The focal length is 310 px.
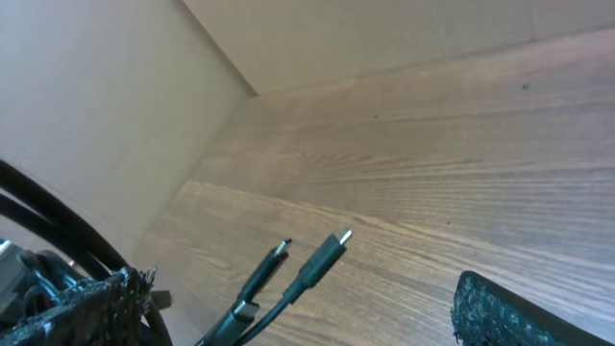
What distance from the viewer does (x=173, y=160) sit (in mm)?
987

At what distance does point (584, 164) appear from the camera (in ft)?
1.170

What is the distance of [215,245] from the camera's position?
0.684 meters

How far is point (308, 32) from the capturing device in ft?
2.480

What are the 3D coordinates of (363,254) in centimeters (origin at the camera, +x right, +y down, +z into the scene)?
(8.6, 12.0, 45.3)

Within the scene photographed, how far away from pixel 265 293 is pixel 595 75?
57.2 centimetres

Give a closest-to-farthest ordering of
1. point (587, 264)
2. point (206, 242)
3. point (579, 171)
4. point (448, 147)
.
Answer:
point (587, 264) → point (579, 171) → point (448, 147) → point (206, 242)

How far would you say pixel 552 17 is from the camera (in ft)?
1.575

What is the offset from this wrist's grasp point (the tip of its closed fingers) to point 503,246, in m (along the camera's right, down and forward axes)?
(0.226, 0.051, 0.258)

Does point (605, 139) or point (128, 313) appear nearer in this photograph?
point (128, 313)

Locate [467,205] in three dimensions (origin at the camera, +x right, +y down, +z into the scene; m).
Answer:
(0.214, 0.044, 0.408)

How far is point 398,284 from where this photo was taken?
39.6 cm

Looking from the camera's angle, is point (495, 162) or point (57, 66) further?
point (57, 66)

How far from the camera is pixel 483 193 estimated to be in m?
0.405

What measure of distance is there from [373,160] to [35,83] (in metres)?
0.825

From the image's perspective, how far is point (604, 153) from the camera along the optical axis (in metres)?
0.352

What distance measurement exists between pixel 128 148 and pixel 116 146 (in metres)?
0.030

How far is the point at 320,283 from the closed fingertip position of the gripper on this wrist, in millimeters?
394

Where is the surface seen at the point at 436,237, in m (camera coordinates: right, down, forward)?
(0.172, 0.087, 0.405)

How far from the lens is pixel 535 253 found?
33.0cm

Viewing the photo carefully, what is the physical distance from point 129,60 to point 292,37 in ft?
1.563

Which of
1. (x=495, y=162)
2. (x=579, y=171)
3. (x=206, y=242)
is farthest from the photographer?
(x=206, y=242)

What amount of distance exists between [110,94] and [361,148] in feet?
2.348

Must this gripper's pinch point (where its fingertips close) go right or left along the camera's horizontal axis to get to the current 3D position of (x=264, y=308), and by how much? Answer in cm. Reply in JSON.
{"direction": "left", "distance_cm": 6.4}

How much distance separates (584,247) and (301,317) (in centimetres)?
34.5

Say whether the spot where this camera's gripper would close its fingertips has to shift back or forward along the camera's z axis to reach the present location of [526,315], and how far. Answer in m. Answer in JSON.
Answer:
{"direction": "back", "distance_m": 0.028}

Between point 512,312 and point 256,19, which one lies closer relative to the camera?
point 512,312
